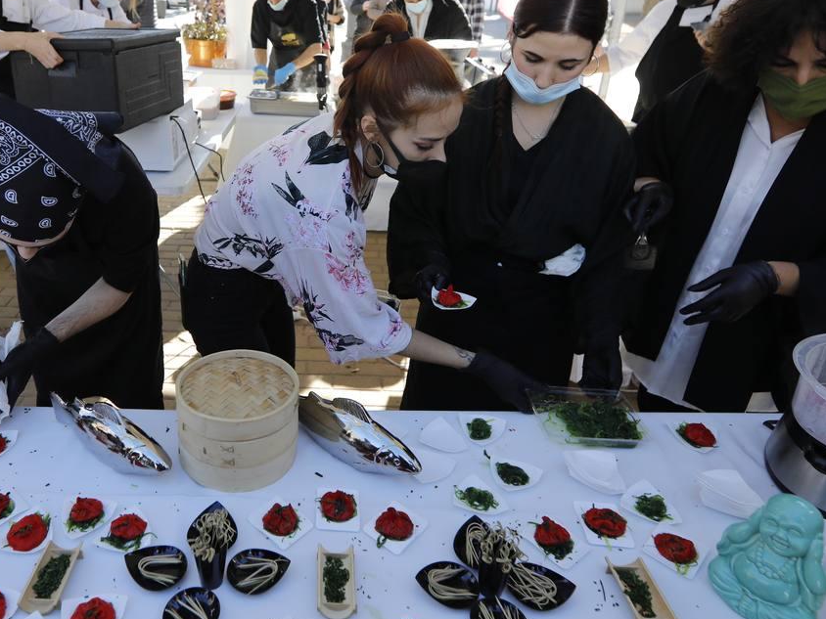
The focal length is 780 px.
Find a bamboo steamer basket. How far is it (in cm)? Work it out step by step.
Location: (238, 420)
Edges: (233, 491), (243, 351)
Span in pixels = sqrt((243 - 233)^2 + (491 - 351)^2) = 140 px
Real span: about 22.3 cm
Distance = focal length * real span / span in pixels = 780 * 22.3 / 140 = 124.2 cm
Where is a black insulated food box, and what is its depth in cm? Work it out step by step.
Location: (107, 74)
Edges: (13, 77), (183, 72)
Span in pixels = sqrt((183 - 13)^2 + (77 - 72)^2) = 170 px
Real span: about 52.4 cm
Distance = focal length * real span / span in pixels = 780 * 52.4 / 170 = 240.4 cm
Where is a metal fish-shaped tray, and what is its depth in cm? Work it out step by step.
Location: (354, 436)
Edges: (300, 404), (417, 471)
Span in pixels = sqrt((417 - 300)^2 + (471 - 404)^2) = 135 px
Real span: about 22.3 cm
Distance = focal length * real span / span in pixels = 780 * 22.3 / 135 = 128.8 cm
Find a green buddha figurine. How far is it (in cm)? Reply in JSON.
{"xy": [774, 568], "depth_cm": 104.1}
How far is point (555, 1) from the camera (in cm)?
138.0
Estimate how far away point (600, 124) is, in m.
1.494
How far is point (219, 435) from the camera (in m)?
1.192
